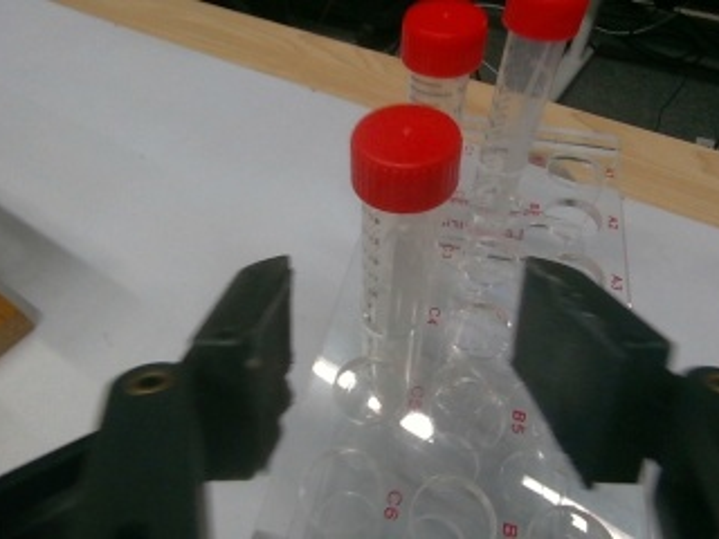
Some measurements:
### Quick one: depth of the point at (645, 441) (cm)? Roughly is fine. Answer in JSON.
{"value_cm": 7}

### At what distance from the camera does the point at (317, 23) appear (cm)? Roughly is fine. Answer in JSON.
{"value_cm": 148}

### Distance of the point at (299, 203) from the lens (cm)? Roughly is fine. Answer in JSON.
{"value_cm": 26}

